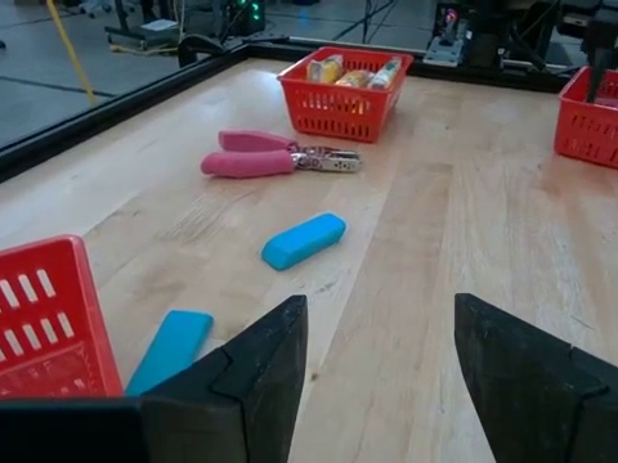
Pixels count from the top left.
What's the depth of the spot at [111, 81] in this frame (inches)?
Roughly 122.8 in.
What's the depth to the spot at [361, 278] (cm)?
About 25.3 cm.
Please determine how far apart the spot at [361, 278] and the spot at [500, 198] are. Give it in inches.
I'd say 6.0 in.
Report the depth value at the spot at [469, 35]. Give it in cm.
Roughly 56.7 cm from the viewpoint.
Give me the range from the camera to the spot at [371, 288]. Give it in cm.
The camera is 24.5 cm from the spot at [371, 288].
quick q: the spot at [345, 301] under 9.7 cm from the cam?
nope
